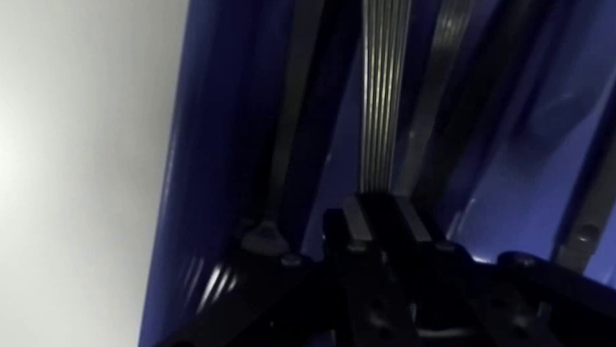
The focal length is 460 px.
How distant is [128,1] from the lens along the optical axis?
226mm

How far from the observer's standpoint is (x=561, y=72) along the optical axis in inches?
6.32

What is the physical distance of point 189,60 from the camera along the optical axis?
18.3 centimetres

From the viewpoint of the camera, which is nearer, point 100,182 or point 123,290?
point 100,182

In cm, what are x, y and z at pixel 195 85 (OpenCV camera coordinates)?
(-4.7, -3.6, 18.7)

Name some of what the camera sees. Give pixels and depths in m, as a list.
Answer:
- tray [197, 56]: 0.183 m

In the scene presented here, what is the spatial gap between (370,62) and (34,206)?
0.24 metres

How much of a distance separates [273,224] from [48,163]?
145 millimetres

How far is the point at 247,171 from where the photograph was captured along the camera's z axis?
0.764 ft

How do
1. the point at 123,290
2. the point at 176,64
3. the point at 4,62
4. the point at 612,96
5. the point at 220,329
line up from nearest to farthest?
the point at 220,329 → the point at 612,96 → the point at 176,64 → the point at 4,62 → the point at 123,290

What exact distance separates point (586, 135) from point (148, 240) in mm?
231

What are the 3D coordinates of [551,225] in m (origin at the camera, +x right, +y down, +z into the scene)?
(0.110, 0.024, 0.213)

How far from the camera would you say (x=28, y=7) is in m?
0.24

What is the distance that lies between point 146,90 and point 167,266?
0.09 m

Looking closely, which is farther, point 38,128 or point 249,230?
point 38,128

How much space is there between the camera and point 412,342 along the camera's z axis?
8.4cm

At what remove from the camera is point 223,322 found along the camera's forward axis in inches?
3.83

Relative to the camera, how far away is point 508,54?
192mm
